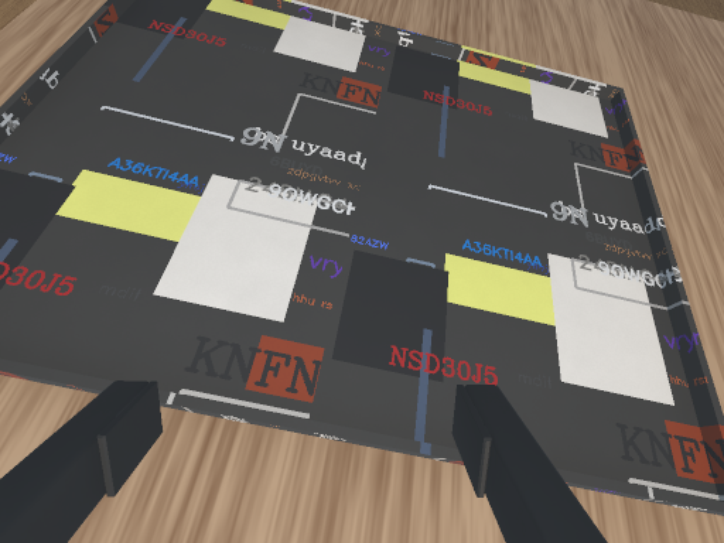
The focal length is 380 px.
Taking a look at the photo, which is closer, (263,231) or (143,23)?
(263,231)

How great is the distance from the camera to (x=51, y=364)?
123mm

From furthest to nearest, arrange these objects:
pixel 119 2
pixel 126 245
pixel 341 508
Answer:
pixel 119 2
pixel 126 245
pixel 341 508

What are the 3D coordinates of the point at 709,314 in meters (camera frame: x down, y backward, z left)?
(0.021, -0.183, -0.169)

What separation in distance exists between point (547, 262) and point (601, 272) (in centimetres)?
2.8

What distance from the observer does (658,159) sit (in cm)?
23.7

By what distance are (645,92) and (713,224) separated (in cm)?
11.8

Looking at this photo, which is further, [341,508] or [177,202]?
[177,202]

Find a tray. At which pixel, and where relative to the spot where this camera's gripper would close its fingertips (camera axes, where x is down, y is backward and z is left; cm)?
(351,241), offset (-4.9, -6.7, -0.9)

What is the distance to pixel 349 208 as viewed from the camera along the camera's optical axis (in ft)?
0.571

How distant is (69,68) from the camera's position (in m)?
0.186

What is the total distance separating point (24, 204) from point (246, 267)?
9.1 centimetres

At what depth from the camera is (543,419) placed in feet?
0.463

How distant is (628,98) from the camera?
265mm

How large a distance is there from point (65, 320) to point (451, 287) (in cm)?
14.6

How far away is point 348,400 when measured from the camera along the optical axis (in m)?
0.133

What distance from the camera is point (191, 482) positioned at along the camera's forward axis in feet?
0.382

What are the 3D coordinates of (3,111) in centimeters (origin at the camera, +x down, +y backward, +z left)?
(-6.8, -15.9, 15.2)
